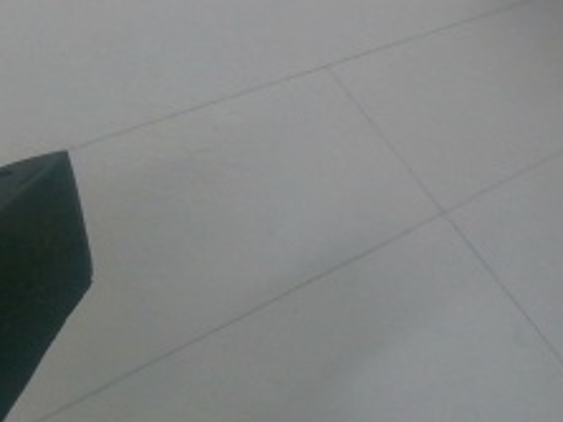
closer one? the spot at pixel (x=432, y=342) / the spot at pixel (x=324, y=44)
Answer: The spot at pixel (x=432, y=342)
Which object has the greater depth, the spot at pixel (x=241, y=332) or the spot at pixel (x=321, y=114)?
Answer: The spot at pixel (x=321, y=114)
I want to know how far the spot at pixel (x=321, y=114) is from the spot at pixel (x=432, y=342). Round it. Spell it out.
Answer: Eleven centimetres
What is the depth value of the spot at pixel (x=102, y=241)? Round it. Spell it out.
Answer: Twenty centimetres
